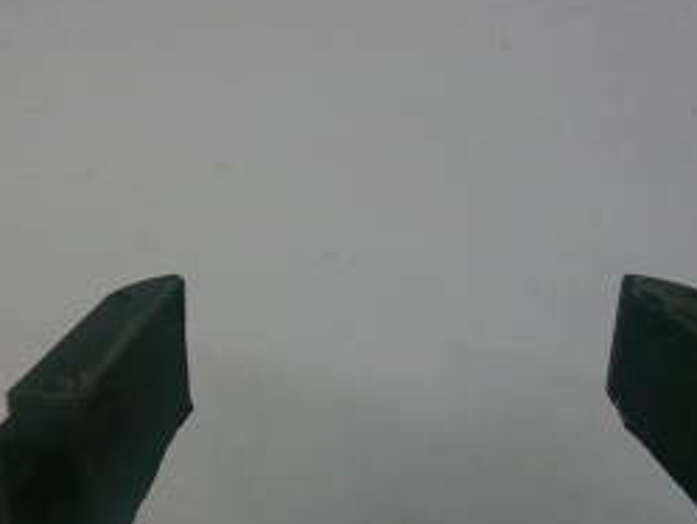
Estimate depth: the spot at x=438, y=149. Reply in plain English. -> Along the camera's viewing axis, the spot at x=438, y=149 is 8.5 inches out.
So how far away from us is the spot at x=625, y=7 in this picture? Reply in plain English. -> The depth at the spot at x=625, y=7 is 11.2 inches.
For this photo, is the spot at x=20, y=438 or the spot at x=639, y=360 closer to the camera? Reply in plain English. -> Out of the spot at x=20, y=438 and the spot at x=639, y=360, closest to the camera is the spot at x=20, y=438.
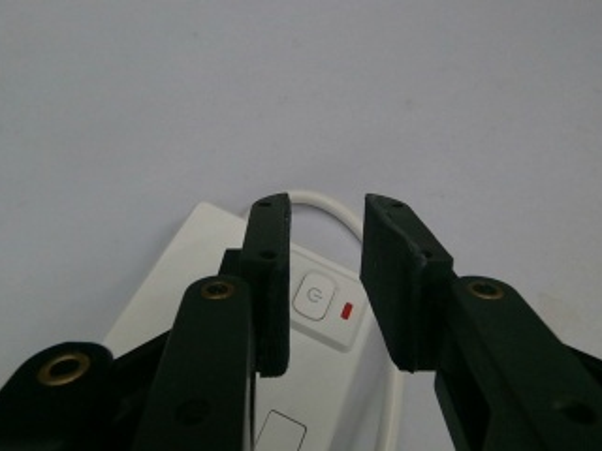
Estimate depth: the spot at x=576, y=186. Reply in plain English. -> Along the camera's viewing axis, the spot at x=576, y=186 is 9.5 inches out.
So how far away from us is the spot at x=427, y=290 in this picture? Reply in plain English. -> The depth at the spot at x=427, y=290 is 3.2 inches.
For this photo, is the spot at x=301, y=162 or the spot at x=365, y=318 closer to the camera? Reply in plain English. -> Out of the spot at x=301, y=162 and the spot at x=365, y=318, closest to the camera is the spot at x=365, y=318.
